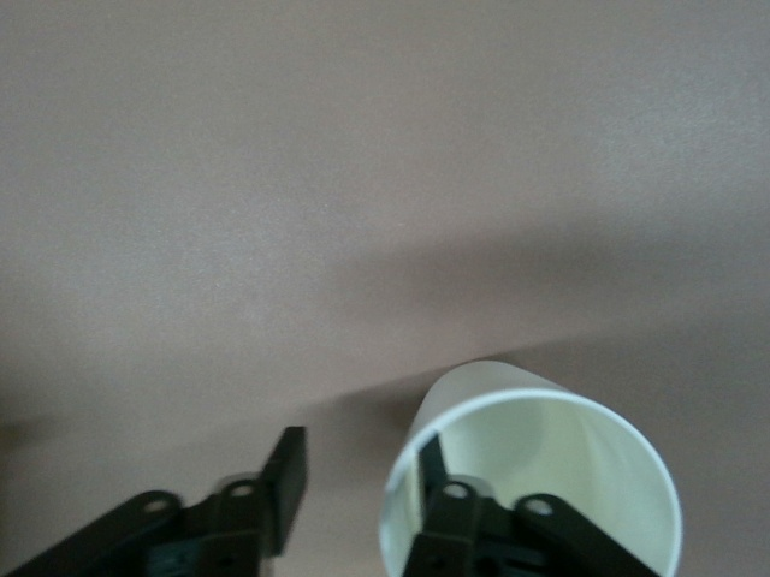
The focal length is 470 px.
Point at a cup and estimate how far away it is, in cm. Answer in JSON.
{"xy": [520, 433], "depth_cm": 20.3}
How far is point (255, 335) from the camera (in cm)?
20.6
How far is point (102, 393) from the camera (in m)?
0.211
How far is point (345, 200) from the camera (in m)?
0.200
